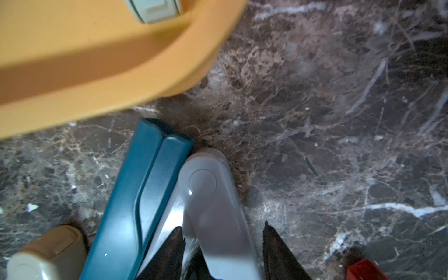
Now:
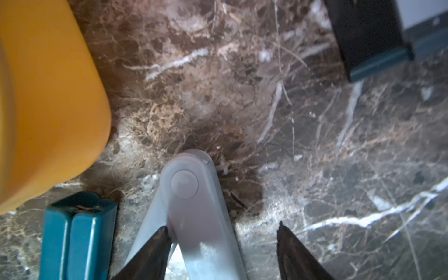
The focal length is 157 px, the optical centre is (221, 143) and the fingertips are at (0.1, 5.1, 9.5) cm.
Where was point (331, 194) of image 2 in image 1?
[397, 180]
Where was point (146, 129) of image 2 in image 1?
[241, 70]
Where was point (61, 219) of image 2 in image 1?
[155, 136]
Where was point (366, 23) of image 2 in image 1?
out of view
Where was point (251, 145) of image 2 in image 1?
[340, 114]
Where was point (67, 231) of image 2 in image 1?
[155, 152]
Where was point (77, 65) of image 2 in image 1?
out of view
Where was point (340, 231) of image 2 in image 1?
[394, 216]
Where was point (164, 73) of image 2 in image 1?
[275, 16]
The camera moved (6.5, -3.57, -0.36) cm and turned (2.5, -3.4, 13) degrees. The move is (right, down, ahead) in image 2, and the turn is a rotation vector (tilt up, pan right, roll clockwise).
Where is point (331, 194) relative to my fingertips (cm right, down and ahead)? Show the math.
In image 1: (397, 180)
Lens distortion: small
With the camera's turn undone = (397, 180) rotated by (-2.5, 3.4, -13) degrees = (426, 145)
Shift in x = 426 - 331 = 95 px
Pixels from centre = 426 - 221 = 205 px
Depth = (focal length × move right - pixels from centre × move ahead) / shift = (157 × 6.5 - 205 × (-0.36)) / 95 = (1020.5 - (-73.8)) / 95 = 1094.3 / 95 = 11.5 cm
Right of the camera ≈ 8.0 cm
Down from the camera ≈ 3.5 cm
Offset = (right, down, depth) - fingertips = (8.0, 3.5, 11.5) - (0.1, 5.1, 9.5) = (7.9, -1.6, 2.0) cm
If I closed now, would that point be between the fingertips? no
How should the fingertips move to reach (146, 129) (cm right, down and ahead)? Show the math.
In image 1: (241, 70)
Lens distortion: small
With the camera's turn undone = (241, 70) rotated by (-2.5, 3.4, -13) degrees = (234, 74)
Shift in x = 234 - 146 = 88 px
Pixels from centre = 234 - 221 = 13 px
Depth = (focal length × move right - pixels from centre × move ahead) / shift = (157 × 6.5 - 13 × (-0.36)) / 88 = (1020.5 - (-4.68)) / 88 = 1025.18 / 88 = 11.6 cm
Right of the camera = (x - centre x) × depth / focal length = (146 - 221) × 11.6 / 157 = -5.5 cm
Down from the camera = (y - centre y) × depth / focal length = (129 - 143) × 11.6 / 157 = -1.0 cm
Offset = (right, down, depth) - fingertips = (-5.5, -1.0, 11.6) - (0.1, 5.1, 9.5) = (-5.6, -6.1, 2.1) cm
If I closed now, would that point be between the fingertips? no
